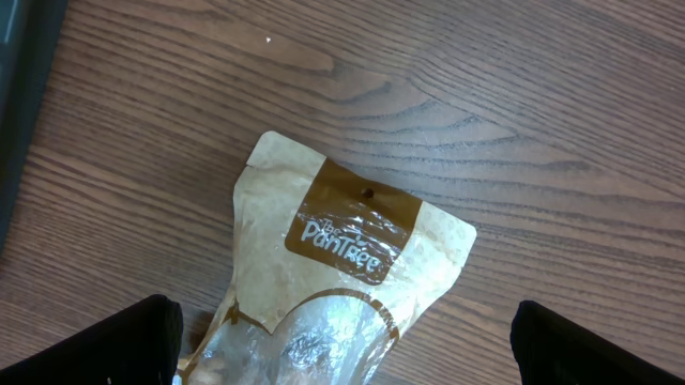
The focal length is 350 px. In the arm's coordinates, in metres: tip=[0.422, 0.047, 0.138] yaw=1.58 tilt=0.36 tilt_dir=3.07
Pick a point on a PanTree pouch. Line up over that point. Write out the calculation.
PanTree pouch: pixel (350, 251)
Where the gripper would land: (337, 229)
Error right in the image ≈ 0.009 m
Error up in the image ≈ -0.014 m
Image right, in the arm's axes = (cos(yaw), sin(yaw)) = (cos(1.58), sin(1.58)) = (-0.009, 1.000)
Image up, in the arm's axes = (-sin(yaw), cos(yaw)) = (-1.000, -0.009)
Move = error right · image right + error up · image up = 0.009 · (-0.009, 1.000) + (-0.014) · (-1.000, -0.009) = (0.014, 0.009) m
Goal = tip + move = (0.422, 0.047) + (0.014, 0.009) = (0.436, 0.056) m
Distance to move = √(0.014² + 0.009²) = 0.017 m
Lined up before moving (within 0.02 m)? 0.017 < 0.02, so yes
